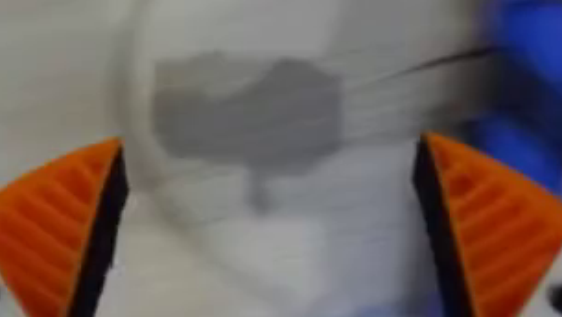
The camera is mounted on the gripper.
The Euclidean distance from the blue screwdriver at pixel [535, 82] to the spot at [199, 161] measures 151 millimetres.
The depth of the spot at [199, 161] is 319 millimetres.
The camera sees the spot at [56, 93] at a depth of 310 millimetres.
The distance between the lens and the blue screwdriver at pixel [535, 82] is 275 millimetres.
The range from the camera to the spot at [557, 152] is 281 millimetres.
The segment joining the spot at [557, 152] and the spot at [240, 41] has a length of 143 millimetres.
